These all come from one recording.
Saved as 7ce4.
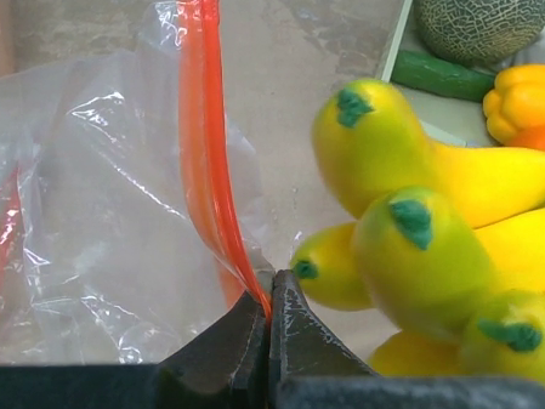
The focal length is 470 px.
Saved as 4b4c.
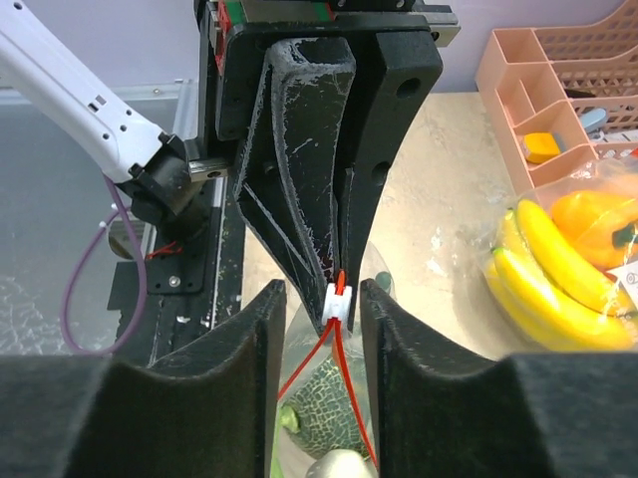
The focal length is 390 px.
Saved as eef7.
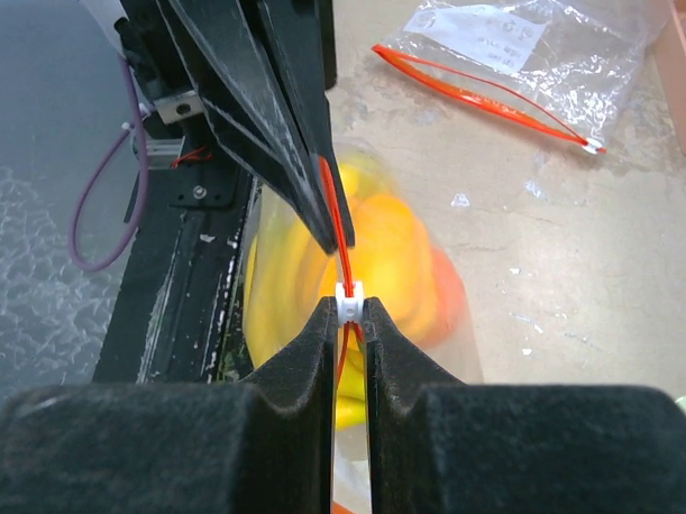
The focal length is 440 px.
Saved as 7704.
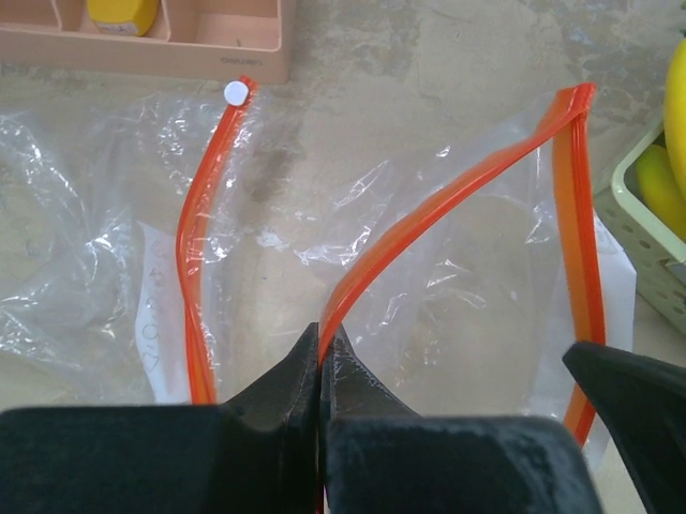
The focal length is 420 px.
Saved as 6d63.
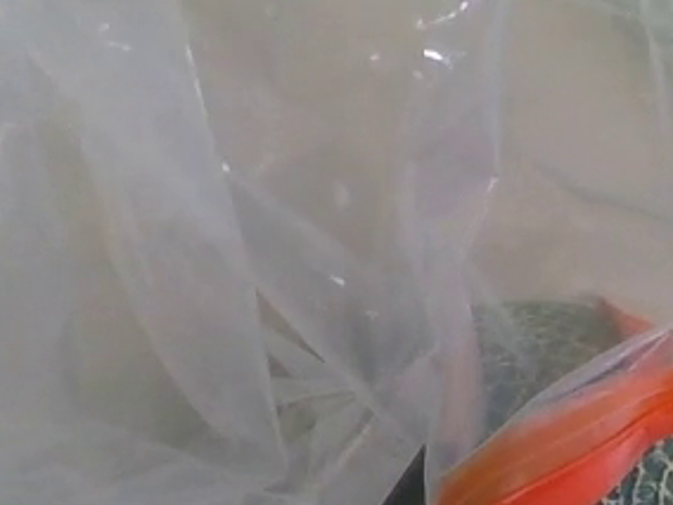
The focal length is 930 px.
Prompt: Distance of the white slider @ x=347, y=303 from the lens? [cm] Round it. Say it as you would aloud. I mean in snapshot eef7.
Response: fourteen centimetres

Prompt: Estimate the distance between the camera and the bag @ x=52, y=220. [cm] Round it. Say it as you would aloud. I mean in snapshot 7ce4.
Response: thirty centimetres

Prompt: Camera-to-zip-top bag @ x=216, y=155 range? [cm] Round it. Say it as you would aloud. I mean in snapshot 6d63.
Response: twenty-two centimetres

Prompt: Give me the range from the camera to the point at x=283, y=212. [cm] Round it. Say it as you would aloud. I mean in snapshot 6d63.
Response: twenty-three centimetres

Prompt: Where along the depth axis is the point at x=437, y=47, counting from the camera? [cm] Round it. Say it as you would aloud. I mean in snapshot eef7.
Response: forty-seven centimetres

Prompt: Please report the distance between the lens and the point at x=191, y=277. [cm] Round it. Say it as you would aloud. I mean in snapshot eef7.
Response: forty-three centimetres

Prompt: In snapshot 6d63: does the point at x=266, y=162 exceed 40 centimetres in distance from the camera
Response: no

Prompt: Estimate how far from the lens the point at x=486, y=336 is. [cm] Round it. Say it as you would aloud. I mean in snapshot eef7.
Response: thirty-seven centimetres

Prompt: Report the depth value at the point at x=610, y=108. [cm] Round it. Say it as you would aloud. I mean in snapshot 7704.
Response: thirty-four centimetres

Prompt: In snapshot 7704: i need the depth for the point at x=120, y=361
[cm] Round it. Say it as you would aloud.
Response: thirty centimetres

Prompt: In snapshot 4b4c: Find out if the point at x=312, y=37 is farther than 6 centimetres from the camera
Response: yes

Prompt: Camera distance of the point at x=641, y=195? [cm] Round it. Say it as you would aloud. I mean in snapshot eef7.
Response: thirty-nine centimetres

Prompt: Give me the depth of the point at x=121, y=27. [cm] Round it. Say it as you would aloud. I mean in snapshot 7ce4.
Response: thirty-eight centimetres

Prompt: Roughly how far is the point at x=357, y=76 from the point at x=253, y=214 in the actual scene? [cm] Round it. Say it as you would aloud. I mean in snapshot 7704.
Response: fourteen centimetres

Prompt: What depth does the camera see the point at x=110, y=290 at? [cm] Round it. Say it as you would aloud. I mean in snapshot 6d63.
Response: twenty-two centimetres

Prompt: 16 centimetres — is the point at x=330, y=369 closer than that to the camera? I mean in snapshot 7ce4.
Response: yes

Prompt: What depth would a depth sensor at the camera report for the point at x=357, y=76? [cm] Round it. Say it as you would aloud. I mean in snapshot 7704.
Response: thirty-five centimetres

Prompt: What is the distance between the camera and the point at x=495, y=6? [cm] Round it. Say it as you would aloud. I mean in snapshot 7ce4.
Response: thirty-five centimetres

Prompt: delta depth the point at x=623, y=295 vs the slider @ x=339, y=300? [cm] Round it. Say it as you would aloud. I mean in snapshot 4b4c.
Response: twenty-two centimetres

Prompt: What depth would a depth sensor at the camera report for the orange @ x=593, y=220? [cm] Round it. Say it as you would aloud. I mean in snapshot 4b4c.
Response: thirty-eight centimetres

